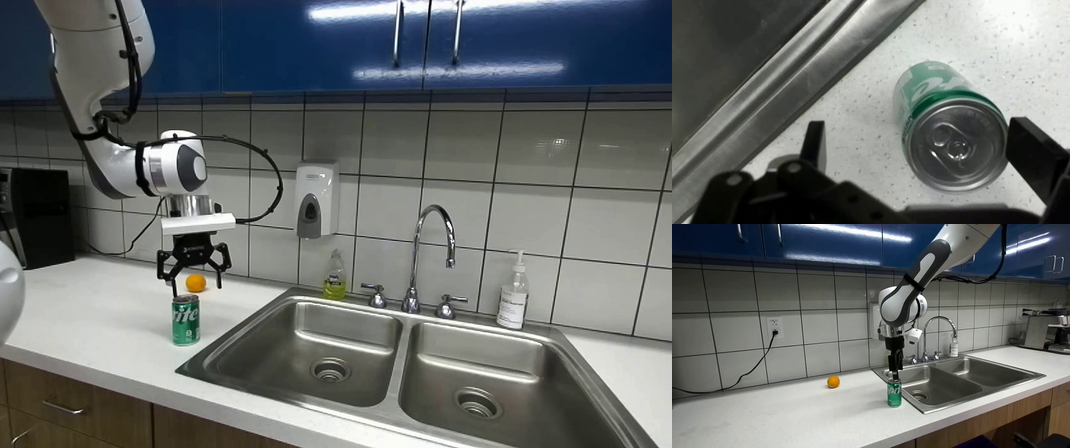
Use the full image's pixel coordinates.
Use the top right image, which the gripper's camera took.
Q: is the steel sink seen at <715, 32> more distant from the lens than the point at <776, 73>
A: Yep.
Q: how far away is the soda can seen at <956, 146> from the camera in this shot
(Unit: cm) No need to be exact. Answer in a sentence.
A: The soda can seen at <956, 146> has a depth from the camera of 20 centimeters.
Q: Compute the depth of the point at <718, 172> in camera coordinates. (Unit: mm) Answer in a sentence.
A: From where the picture was taken, the point at <718, 172> is about 304 millimeters away.
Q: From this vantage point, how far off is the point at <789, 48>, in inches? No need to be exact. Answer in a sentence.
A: From where the picture was taken, the point at <789, 48> is about 11 inches away.
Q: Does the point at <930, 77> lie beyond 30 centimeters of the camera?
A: Nope.
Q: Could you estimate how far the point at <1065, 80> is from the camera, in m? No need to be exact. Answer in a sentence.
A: The z-distance from the camera to the point at <1065, 80> is 0.29 meters.
